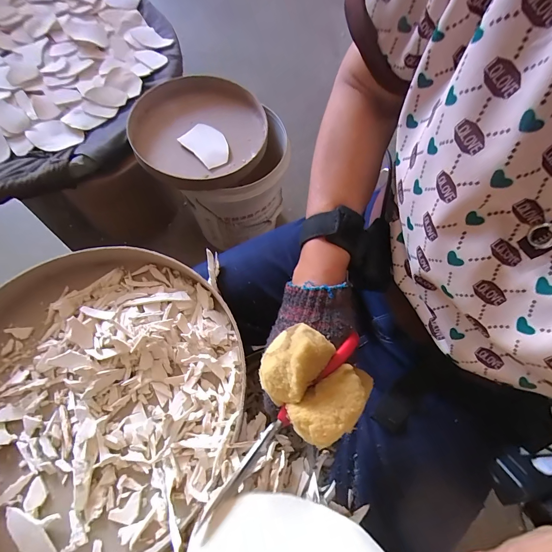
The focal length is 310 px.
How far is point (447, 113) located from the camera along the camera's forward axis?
0.180 m

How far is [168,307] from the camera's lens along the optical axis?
1.165 ft

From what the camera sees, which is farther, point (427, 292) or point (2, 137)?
point (2, 137)

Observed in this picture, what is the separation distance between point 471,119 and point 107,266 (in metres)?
0.394

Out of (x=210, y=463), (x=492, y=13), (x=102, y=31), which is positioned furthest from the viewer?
(x=102, y=31)

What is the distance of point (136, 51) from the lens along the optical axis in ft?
2.594

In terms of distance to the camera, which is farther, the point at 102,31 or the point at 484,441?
the point at 102,31

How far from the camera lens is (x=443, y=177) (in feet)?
0.624

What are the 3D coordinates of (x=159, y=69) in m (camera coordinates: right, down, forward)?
(-0.279, -0.492, 0.743)

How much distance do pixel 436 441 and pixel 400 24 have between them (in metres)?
0.390

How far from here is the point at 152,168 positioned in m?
0.633

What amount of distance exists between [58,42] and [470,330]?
110.5 cm

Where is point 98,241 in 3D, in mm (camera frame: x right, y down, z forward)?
(-545, -107, 957)

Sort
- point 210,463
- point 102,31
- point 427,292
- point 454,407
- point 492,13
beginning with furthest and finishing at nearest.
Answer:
1. point 102,31
2. point 454,407
3. point 210,463
4. point 427,292
5. point 492,13

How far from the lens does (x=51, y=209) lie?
2.821 ft

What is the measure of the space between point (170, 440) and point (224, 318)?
133mm

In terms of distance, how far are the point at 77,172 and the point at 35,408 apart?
1.828 feet

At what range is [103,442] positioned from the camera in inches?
12.06

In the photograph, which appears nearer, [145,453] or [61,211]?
[145,453]

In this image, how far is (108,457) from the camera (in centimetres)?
30.1

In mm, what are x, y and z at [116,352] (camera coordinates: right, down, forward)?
(-168, 80, 328)

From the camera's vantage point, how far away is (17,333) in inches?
13.68

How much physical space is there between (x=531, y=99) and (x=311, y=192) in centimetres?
16.7
